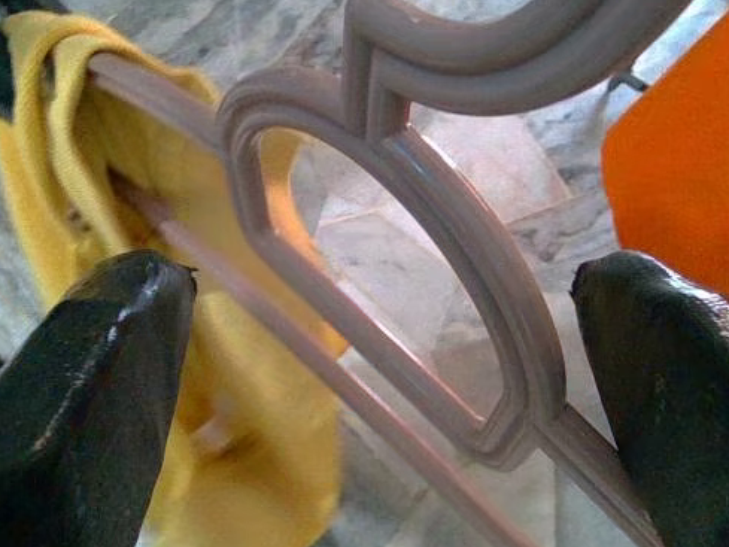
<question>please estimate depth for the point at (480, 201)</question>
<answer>8.6 centimetres.</answer>
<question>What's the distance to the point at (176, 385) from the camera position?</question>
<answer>9.1 centimetres.</answer>
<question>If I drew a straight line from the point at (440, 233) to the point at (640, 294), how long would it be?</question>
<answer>2.8 centimetres.</answer>
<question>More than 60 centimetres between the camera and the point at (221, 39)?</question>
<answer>Yes.</answer>
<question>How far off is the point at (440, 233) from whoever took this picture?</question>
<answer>8.6 centimetres.</answer>
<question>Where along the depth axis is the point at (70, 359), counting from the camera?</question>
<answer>6.4 centimetres.</answer>
